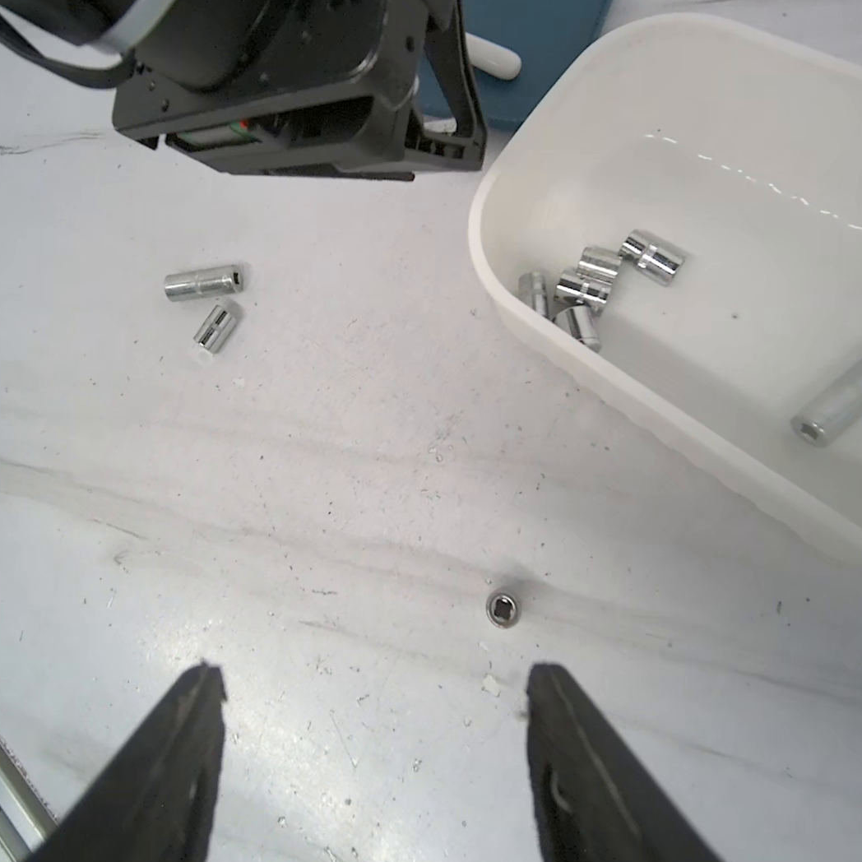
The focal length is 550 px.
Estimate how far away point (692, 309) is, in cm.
28.3
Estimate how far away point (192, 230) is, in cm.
38.1
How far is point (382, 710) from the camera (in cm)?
26.4
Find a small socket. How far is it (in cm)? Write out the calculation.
Location: (655, 258)
Opposite edges: (625, 240), (678, 271)
Apparent size = sqrt((678 - 625)^2 + (271 - 240)^2) = 61 px
True size ≈ 3.1 cm
Distance from the camera = focal length * true size / apparent size = 550 * 3.1 / 61 = 28.0 cm
